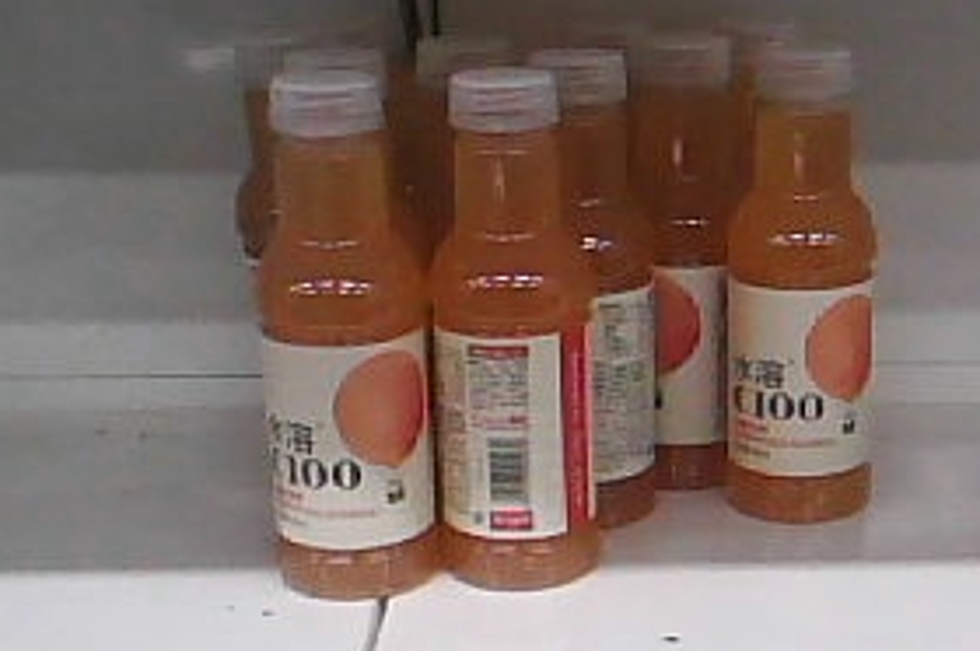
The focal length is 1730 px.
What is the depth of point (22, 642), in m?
0.646
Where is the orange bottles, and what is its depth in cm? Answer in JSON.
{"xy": [519, 334], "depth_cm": 64.3}
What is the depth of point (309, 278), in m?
0.636
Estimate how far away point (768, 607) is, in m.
0.670
